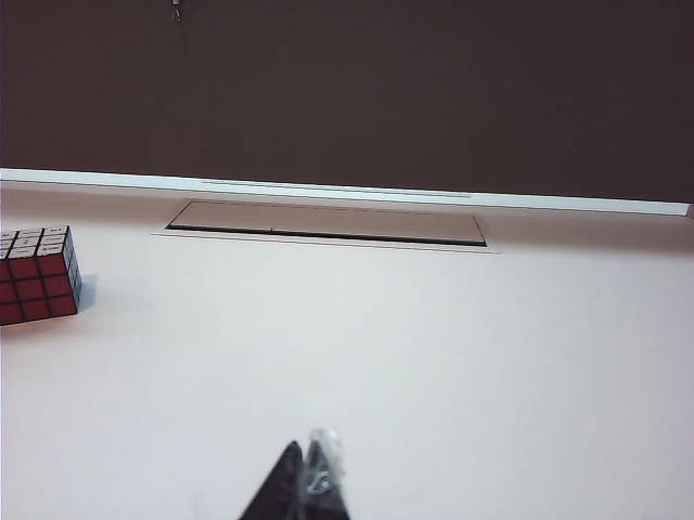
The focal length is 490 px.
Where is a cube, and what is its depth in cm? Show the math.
Pixel: (40, 276)
Endpoints: (33, 229), (42, 318)
Span in the image = sqrt((42 - 33)**2 + (318 - 229)**2) = 89 px
True span ~ 7.6 cm
Depth = focal length * true span / span in the image = 490 * 7.6 / 89 = 41.8 cm
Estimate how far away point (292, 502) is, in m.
0.083
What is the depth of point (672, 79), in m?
0.583
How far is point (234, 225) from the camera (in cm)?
58.7
